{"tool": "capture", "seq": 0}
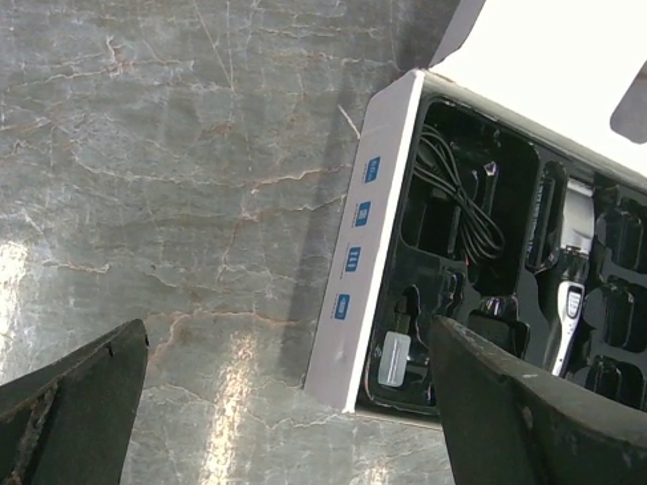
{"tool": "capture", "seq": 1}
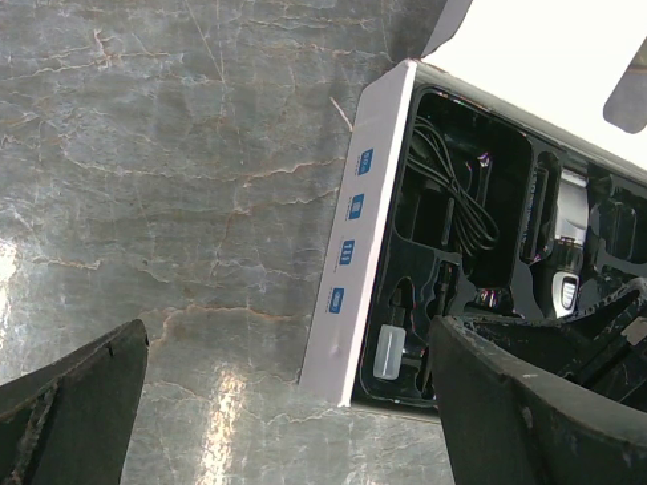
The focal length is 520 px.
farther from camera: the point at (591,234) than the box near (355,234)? yep
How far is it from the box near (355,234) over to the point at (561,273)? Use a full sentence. The box near (355,234) and the point at (561,273) sit about 163 mm from each other.
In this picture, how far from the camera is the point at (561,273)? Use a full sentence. From the viewpoint of this photo, the point at (561,273) is 377 mm away.
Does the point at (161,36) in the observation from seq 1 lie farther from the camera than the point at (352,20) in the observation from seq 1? nope
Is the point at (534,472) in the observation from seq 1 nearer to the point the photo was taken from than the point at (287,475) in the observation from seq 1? yep
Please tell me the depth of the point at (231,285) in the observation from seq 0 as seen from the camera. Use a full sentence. Along the camera's viewing axis, the point at (231,285) in the observation from seq 0 is 321 mm out.
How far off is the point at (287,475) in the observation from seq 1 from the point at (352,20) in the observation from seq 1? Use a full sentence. From the point at (352,20) in the observation from seq 1 to the point at (287,475) in the observation from seq 1 it is 310 mm.
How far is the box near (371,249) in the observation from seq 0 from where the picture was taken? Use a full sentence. The distance between the lens and the box near (371,249) in the observation from seq 0 is 305 mm.
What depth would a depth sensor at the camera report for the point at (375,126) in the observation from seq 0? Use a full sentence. The camera sees the point at (375,126) in the observation from seq 0 at a depth of 348 mm.
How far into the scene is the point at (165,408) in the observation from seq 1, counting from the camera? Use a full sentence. The point at (165,408) in the observation from seq 1 sits 298 mm from the camera.
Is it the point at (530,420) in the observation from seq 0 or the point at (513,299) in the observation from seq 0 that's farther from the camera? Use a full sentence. Between the point at (530,420) in the observation from seq 0 and the point at (513,299) in the observation from seq 0, the one lying at greater depth is the point at (513,299) in the observation from seq 0.
